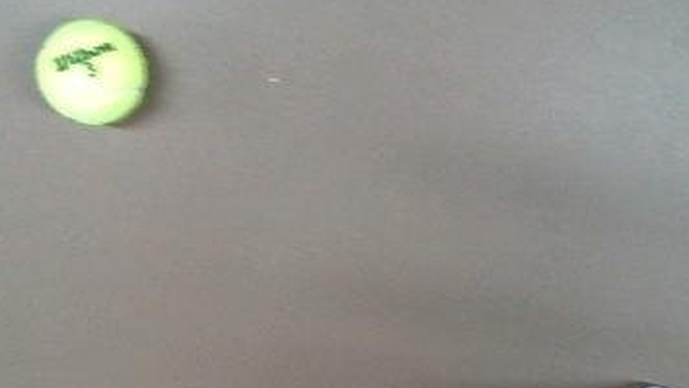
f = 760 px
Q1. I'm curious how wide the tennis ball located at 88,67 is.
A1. approx. 7.1 centimeters

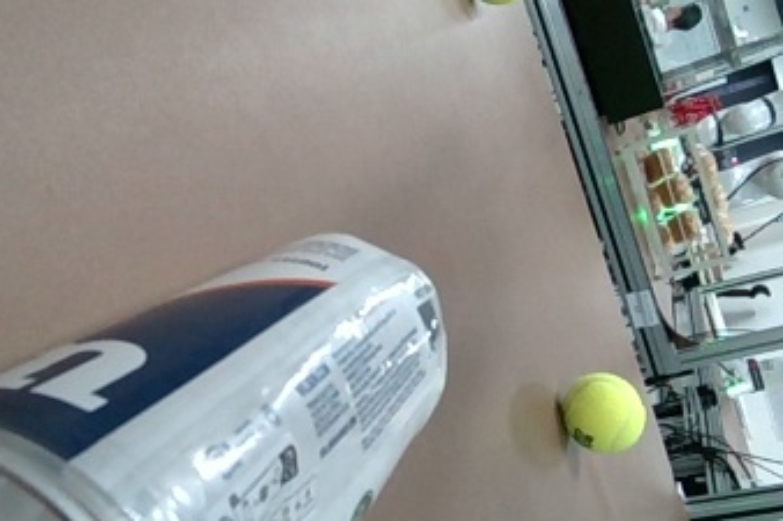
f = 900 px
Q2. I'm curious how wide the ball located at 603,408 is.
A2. approx. 6.4 centimeters

